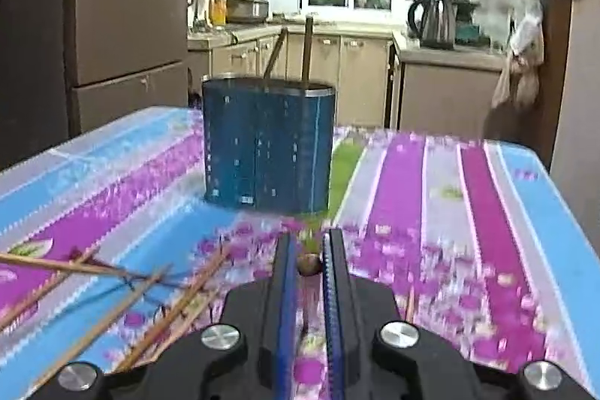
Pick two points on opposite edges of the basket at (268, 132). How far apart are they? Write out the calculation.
Physical size ~ 14.1 cm
Edges: (205, 139), (331, 150)
Size in the image = sqrt((331 - 205)**2 + (150 - 139)**2) = 126 px
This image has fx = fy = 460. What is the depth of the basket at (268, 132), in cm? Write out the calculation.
Depth = focal length * physical size / size in the image = 460 * 14.1 / 126 = 51.5 cm
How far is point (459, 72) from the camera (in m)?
1.763
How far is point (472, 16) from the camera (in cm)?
252.0
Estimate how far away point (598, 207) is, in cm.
153.6
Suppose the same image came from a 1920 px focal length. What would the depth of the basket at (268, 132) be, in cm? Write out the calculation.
Depth = focal length * physical size / size in the image = 1920 * 14.1 / 126 = 214.9 cm
